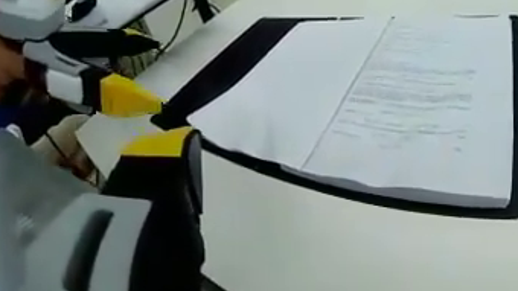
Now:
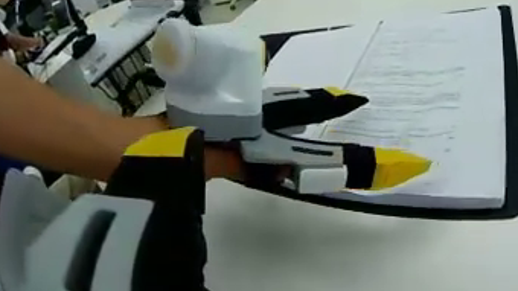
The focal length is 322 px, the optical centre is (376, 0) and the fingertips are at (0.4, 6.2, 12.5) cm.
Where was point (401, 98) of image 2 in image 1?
[411, 94]
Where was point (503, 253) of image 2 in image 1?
[507, 252]
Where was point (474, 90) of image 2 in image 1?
[484, 93]
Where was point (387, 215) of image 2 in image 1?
[392, 208]
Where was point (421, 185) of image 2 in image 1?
[429, 180]
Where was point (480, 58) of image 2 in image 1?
[491, 63]
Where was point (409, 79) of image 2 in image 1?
[419, 77]
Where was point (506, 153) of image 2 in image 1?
[513, 156]
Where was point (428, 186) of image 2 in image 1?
[436, 182]
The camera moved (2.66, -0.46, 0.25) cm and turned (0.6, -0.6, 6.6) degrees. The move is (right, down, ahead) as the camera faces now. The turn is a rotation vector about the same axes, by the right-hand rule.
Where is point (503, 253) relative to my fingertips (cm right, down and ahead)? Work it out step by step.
In image 1: (507, 252)
Lens distortion: too large to triangulate
Estimated depth ≈ 15.9 cm
Right of the camera ≈ 8.8 cm
Down from the camera ≈ 17.6 cm
From the fingertips = (right, down, depth) - fingertips = (8.8, 17.6, 15.9) - (0.4, 6.2, 12.5) = (8.4, 11.4, 3.4) cm
Between the fingers? no
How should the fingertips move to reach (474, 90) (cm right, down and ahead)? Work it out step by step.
In image 1: (484, 93)
Lens distortion: too large to triangulate
Estimated depth ≈ 30.8 cm
Right of the camera ≈ 9.9 cm
Down from the camera ≈ 9.1 cm
From the fingertips = (right, down, depth) - fingertips = (9.9, 9.1, 30.8) - (0.4, 6.2, 12.5) = (9.5, 2.9, 18.3) cm
Between the fingers? no
